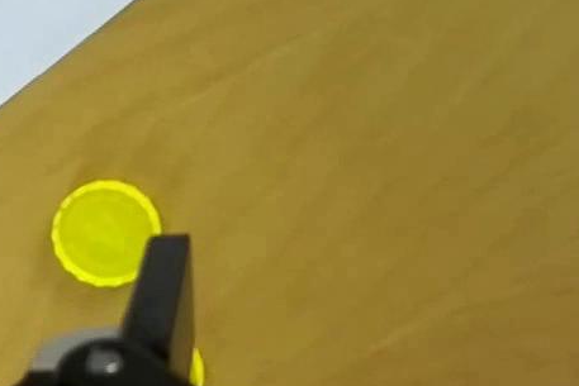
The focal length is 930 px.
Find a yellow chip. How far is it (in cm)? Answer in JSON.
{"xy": [105, 223], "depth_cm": 27.6}
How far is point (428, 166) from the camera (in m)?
0.279
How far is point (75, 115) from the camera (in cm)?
27.5
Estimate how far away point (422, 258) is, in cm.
28.4
